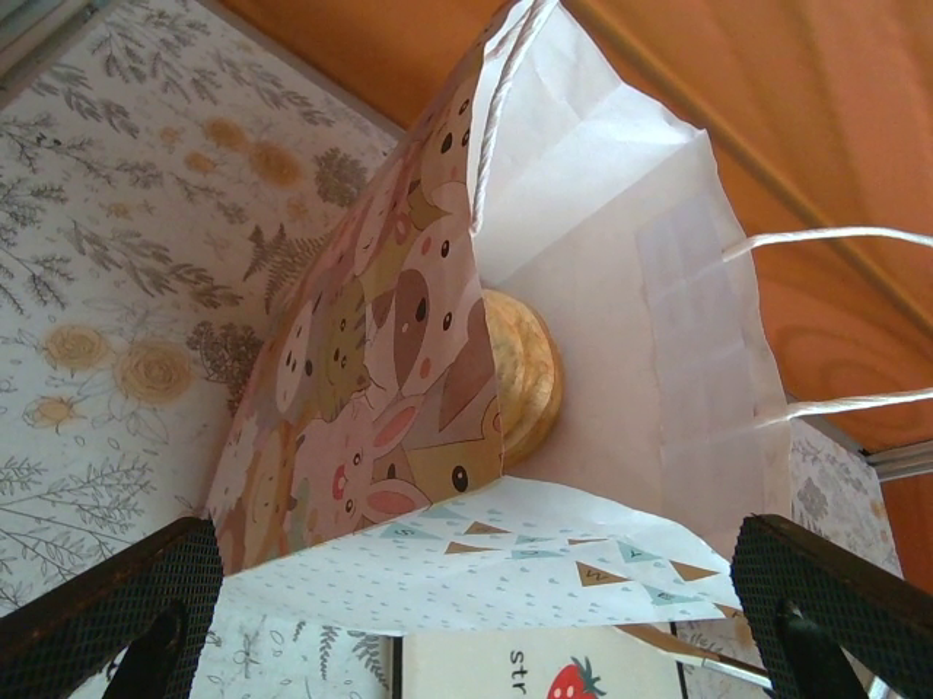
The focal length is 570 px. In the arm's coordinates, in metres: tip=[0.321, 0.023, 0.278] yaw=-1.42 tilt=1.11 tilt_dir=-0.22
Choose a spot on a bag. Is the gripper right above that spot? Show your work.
Bag: at (545, 185)
Where the gripper would land: (165, 631)
Offset right in the image ≈ 0.089 m
Offset up in the image ≈ 0.191 m
Image right, in the arm's axes = (cos(yaw), sin(yaw)) = (cos(-1.42), sin(-1.42)) = (0.150, -0.989)
Image up, in the arm's axes = (-sin(yaw), cos(yaw)) = (0.989, 0.150)
Move = offset right · image right + offset up · image up = 0.089 · (0.150, -0.989) + 0.191 · (0.989, 0.150) = (0.202, -0.059) m
New position = tip + move = (0.321, 0.023) + (0.202, -0.059) = (0.523, -0.036) m
Distance to move = √(0.202² + (-0.059)²) = 0.210 m
Lined up (within 0.02 m)? 0.210 ≥ 0.02, so no
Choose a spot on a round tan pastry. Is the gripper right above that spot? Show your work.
Round tan pastry: at (529, 370)
Where the gripper would land: (165, 631)
Offset right in the image ≈ 0.102 m
Offset up in the image ≈ 0.108 m
Image right, in the arm's axes = (cos(yaw), sin(yaw)) = (cos(-1.42), sin(-1.42)) = (0.150, -0.989)
Image up, in the arm's axes = (-sin(yaw), cos(yaw)) = (0.989, 0.150)
Move = offset right · image right + offset up · image up = 0.102 · (0.150, -0.989) + 0.108 · (0.989, 0.150) = (0.122, -0.085) m
New position = tip + move = (0.321, 0.023) + (0.122, -0.085) = (0.443, -0.062) m
Distance to move = √(0.122² + (-0.085)²) = 0.149 m
Lined up (within 0.02 m)? 0.149 ≥ 0.02, so no
